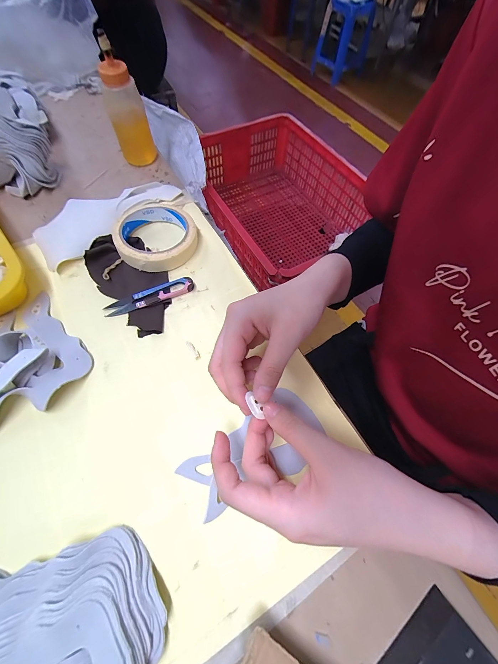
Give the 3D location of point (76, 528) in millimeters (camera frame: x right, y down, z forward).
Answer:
(-137, 156, 213)

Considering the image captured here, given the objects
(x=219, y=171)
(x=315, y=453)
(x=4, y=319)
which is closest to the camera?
(x=315, y=453)

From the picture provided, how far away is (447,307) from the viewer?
23.0 centimetres

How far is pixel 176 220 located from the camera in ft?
1.186

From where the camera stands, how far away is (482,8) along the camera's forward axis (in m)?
0.173

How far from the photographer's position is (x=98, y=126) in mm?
475

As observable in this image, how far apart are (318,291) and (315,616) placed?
0.799ft

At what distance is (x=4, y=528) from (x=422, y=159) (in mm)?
441

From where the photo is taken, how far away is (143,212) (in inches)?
13.74

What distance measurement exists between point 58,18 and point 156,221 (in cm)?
47.1

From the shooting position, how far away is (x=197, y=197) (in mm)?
673

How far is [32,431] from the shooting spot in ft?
0.799

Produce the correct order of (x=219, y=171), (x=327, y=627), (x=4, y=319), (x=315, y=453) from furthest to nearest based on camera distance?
(x=219, y=171) → (x=4, y=319) → (x=327, y=627) → (x=315, y=453)

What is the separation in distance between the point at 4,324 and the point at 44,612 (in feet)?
0.829

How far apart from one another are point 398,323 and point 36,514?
0.368 m

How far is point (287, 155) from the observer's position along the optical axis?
996 millimetres

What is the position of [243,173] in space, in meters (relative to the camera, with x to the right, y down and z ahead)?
(-0.022, -0.594, 1.009)

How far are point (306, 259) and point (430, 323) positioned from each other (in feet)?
2.159

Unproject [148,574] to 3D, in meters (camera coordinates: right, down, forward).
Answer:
(-0.073, 0.177, 0.197)

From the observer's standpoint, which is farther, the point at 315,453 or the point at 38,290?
the point at 38,290

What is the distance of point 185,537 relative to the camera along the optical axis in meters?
0.215

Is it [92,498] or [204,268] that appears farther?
[204,268]

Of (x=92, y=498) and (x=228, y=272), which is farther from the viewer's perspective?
(x=228, y=272)
